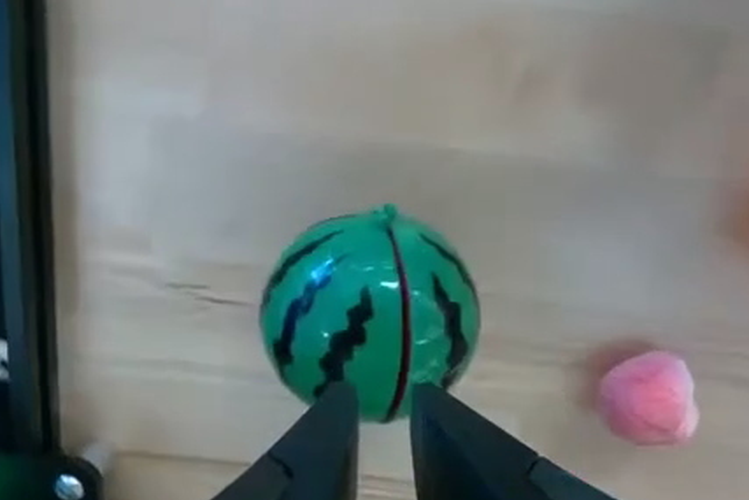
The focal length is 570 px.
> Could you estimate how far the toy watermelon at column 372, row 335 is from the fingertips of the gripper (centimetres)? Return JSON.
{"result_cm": 3.4}
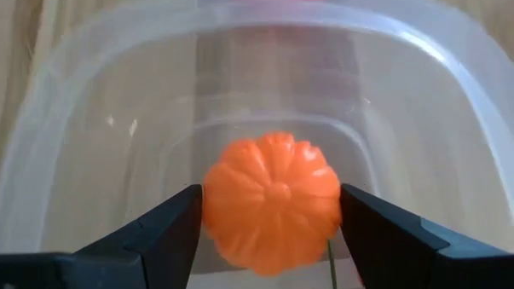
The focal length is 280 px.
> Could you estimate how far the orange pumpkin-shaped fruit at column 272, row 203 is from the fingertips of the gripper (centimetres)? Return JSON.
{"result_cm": 1.8}
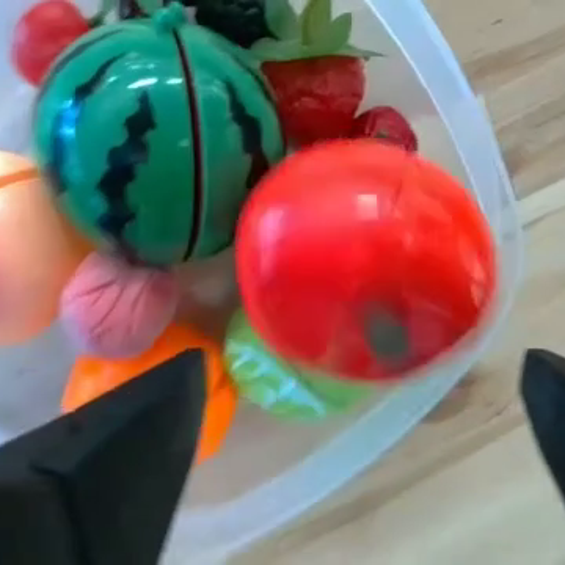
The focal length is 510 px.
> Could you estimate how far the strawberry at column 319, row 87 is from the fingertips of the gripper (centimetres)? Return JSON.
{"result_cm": 7.5}
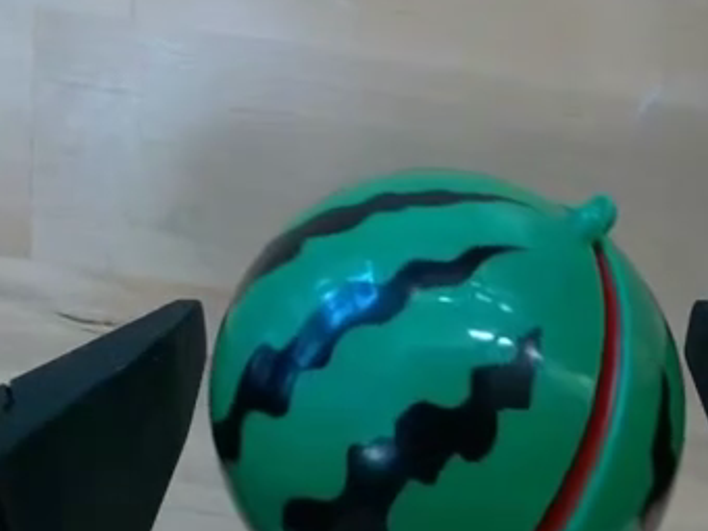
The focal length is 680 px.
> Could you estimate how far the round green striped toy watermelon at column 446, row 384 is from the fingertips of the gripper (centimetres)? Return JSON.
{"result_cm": 3.2}
